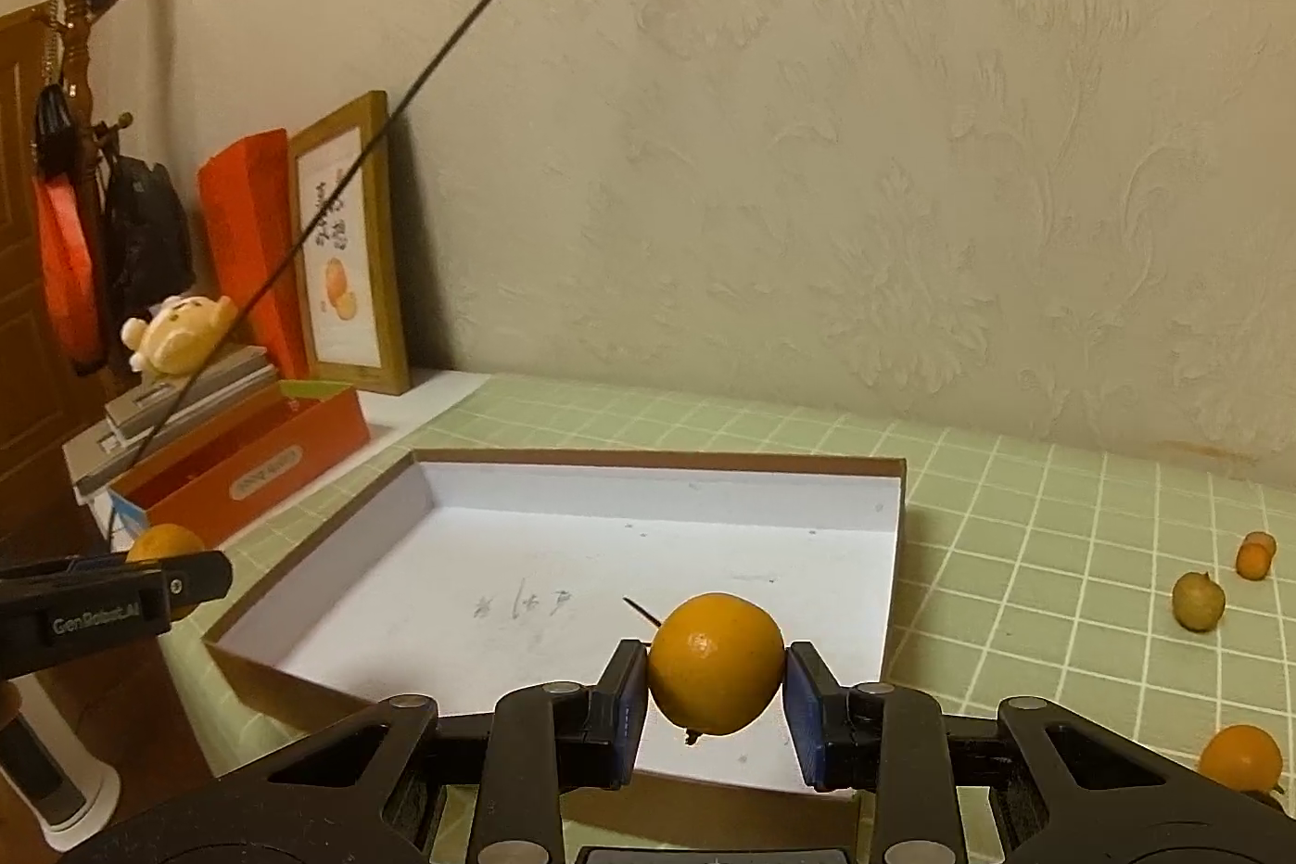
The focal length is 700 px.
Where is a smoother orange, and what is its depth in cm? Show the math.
Position in the image: (715, 668)
Edge pixels: (663, 712), (768, 614)
Apparent span = sqrt((768 - 663)**2 + (712 - 614)**2) = 144 px
Physical span ~ 2.9 cm
Depth = focal length * physical span / apparent span = 700 * 2.9 / 144 = 14.1 cm
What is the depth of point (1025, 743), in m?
0.077
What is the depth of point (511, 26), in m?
0.510
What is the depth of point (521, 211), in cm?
61.1
